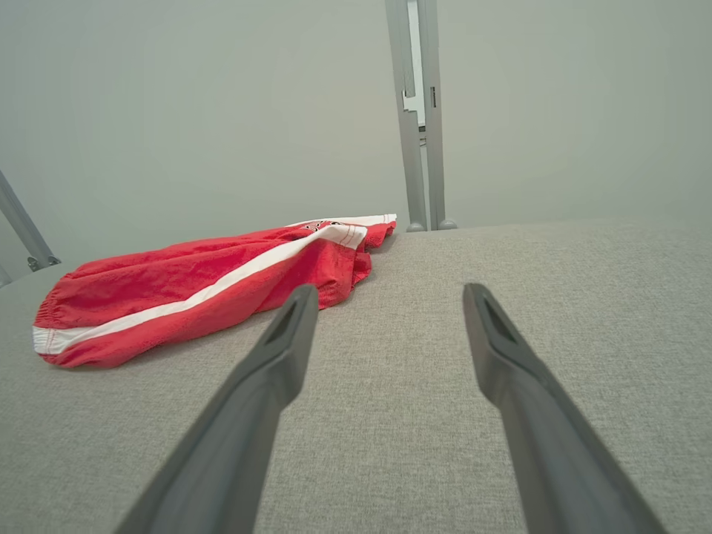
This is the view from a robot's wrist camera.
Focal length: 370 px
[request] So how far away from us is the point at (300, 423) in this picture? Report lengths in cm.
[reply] 24.0 centimetres
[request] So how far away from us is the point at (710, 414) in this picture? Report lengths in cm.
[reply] 19.4 centimetres
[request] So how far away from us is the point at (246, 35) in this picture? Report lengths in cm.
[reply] 66.8 centimetres
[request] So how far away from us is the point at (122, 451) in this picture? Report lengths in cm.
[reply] 24.8 centimetres
